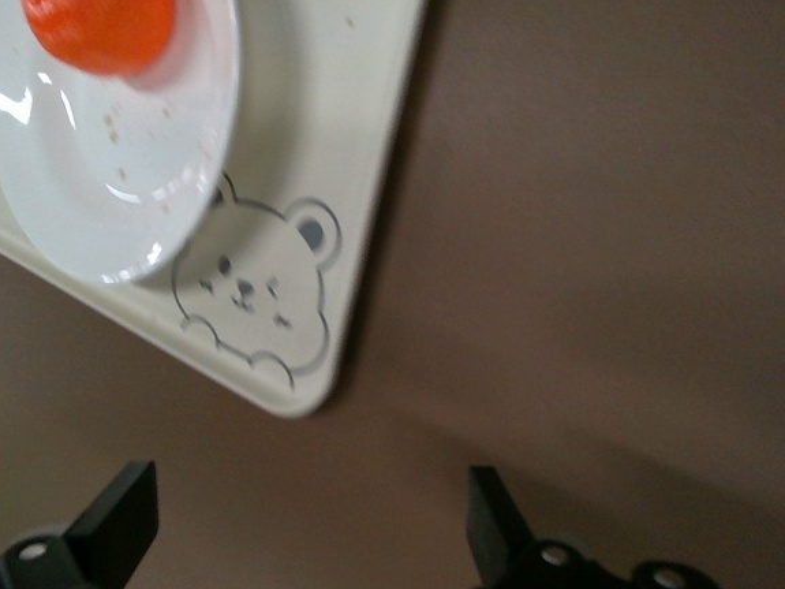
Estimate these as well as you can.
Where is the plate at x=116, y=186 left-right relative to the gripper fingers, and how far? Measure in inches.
5.5 inches left
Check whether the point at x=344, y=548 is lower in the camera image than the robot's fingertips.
yes
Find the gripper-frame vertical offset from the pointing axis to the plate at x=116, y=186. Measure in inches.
4.0 inches up
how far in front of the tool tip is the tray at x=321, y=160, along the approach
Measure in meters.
0.105 meters
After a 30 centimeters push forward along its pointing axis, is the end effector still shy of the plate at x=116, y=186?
no
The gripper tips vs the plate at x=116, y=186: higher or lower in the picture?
lower
